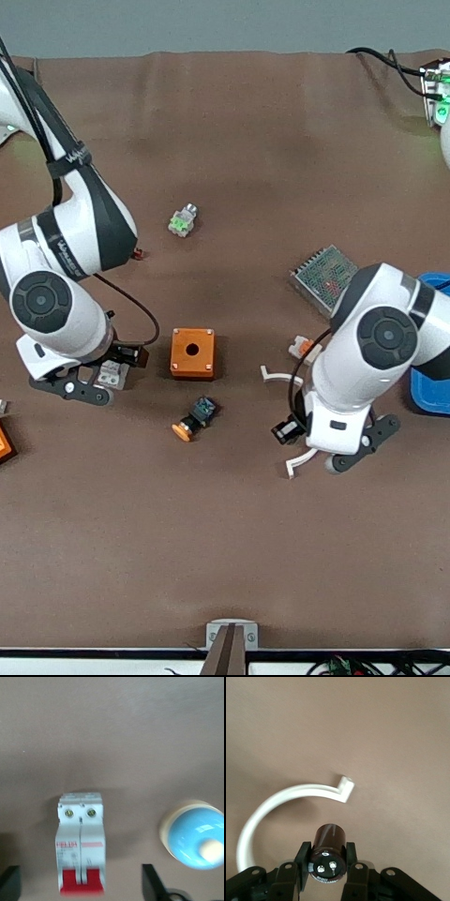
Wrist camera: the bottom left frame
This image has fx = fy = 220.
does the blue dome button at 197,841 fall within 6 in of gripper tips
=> Yes.
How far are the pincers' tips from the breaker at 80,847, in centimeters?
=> 2.2 cm.
